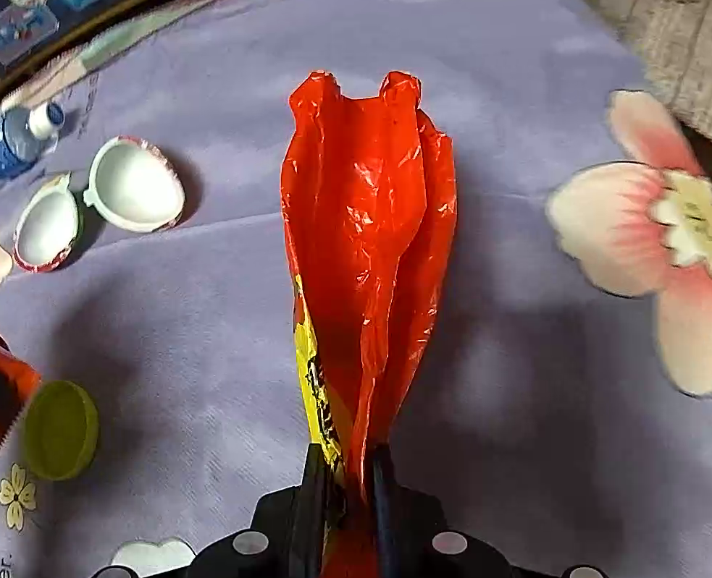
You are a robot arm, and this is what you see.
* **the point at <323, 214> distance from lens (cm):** 12.1
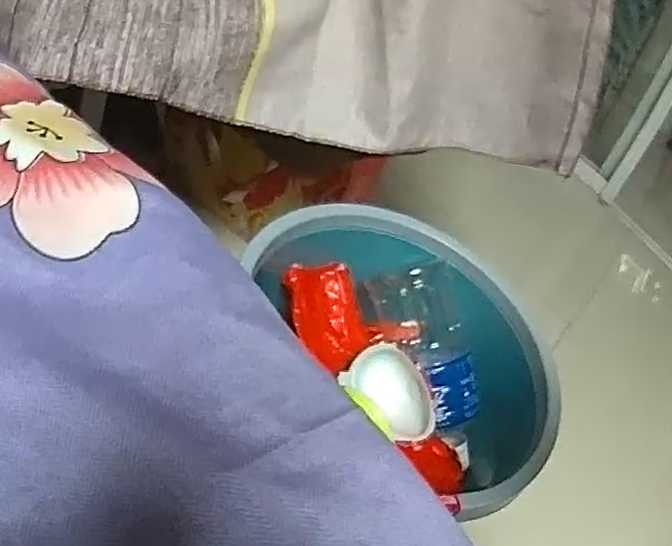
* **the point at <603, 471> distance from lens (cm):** 97.1
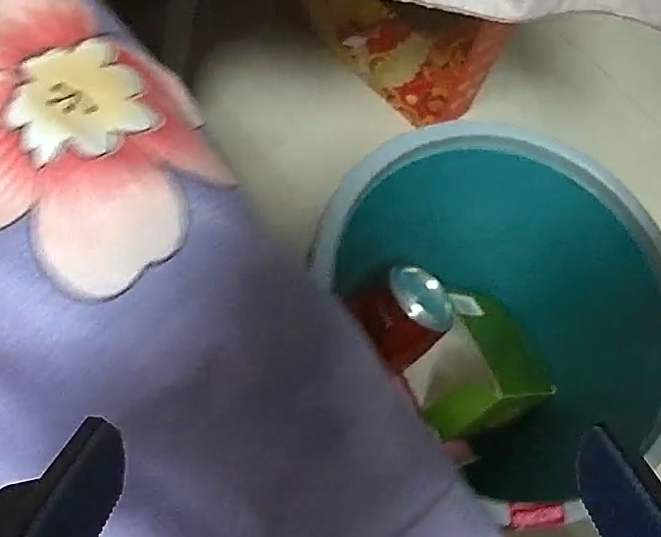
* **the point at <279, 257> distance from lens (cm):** 22.2
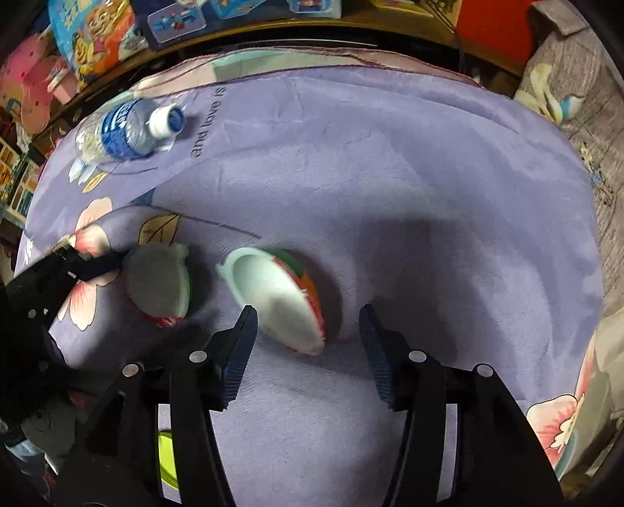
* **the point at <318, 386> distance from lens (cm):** 12.5
